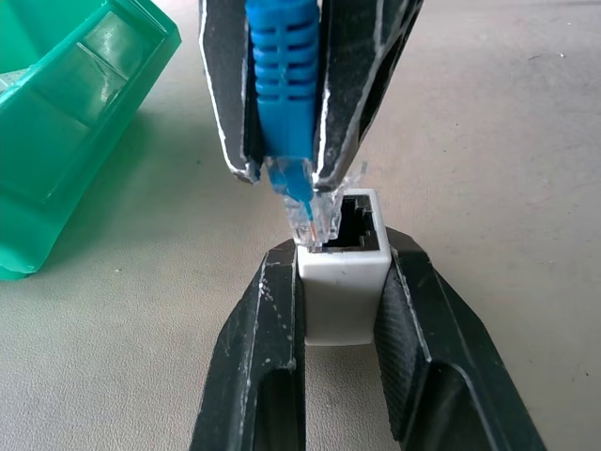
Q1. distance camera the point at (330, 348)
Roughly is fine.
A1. 9 cm.

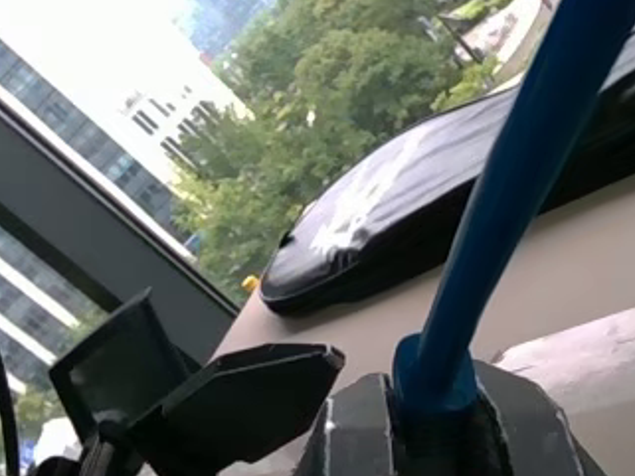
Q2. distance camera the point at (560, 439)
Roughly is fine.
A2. 8 cm.

